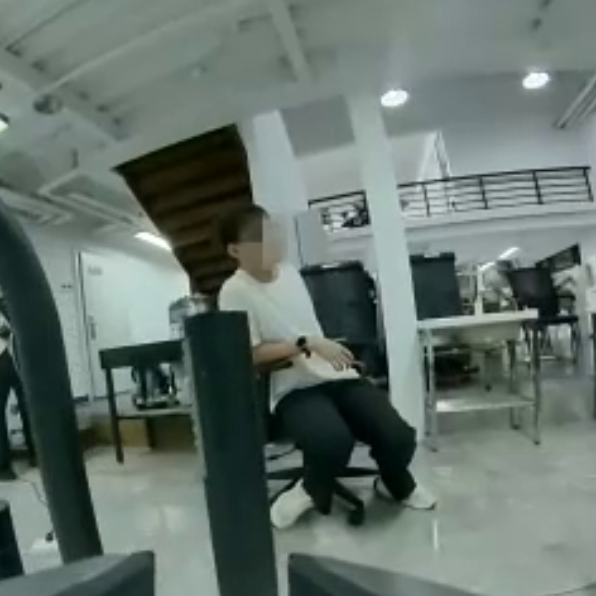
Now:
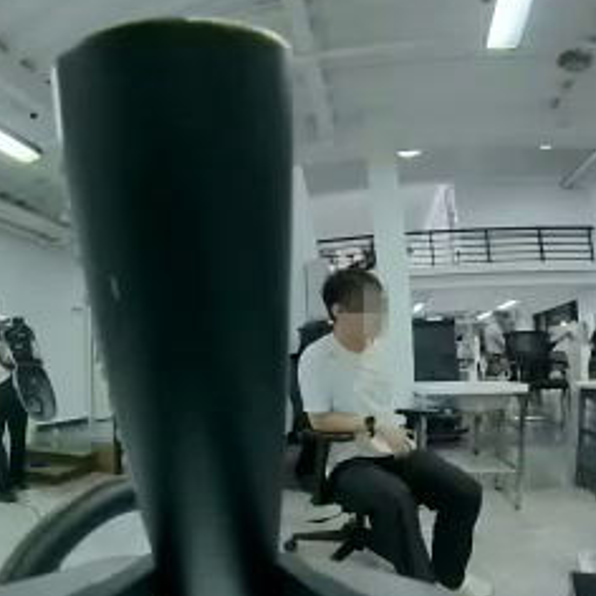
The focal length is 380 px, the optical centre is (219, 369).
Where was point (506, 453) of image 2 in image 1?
[521, 387]
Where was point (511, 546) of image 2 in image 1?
[533, 479]
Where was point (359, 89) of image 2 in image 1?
[330, 23]
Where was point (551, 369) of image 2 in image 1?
[559, 305]
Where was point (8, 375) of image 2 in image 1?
[4, 346]
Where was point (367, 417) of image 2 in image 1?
moved
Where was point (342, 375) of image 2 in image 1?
moved
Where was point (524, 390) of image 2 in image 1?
[532, 319]
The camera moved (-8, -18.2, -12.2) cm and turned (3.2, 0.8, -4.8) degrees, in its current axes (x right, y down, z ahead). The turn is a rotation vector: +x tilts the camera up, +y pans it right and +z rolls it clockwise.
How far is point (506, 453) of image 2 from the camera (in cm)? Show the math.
In image 1: (521, 387)
Lens distortion: too large to triangulate
Depth ≈ 242.9 cm
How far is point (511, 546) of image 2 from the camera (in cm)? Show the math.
In image 1: (533, 479)
Lens distortion: too large to triangulate
Depth ≈ 161.5 cm
